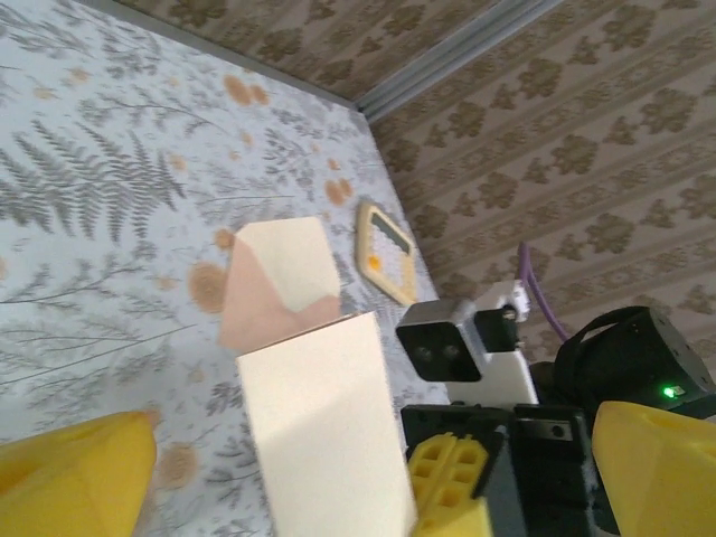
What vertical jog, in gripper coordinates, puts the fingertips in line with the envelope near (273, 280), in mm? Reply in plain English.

The up/down move of the end effector in its own frame that lines it up with the envelope near (273, 280) is 133 mm down.

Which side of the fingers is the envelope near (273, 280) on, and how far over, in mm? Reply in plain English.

The sideways correction needed to align the end effector with the envelope near (273, 280) is 93 mm to the left.

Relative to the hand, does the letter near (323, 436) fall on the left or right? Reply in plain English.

In this image, the letter near (323, 436) sits on the gripper's left.

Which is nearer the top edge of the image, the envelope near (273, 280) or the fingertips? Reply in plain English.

The envelope near (273, 280) is nearer the top of the image than the fingertips.

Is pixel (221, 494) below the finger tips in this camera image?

Yes.

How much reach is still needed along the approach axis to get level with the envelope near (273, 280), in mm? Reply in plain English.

The forward offset of the envelope near (273, 280) from the gripper's fingertips along the gripper's axis is 327 mm.

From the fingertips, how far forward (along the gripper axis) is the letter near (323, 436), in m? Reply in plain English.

Depth-wise, along the approach, the letter near (323, 436) lies in front of the fingers by 0.042 m.

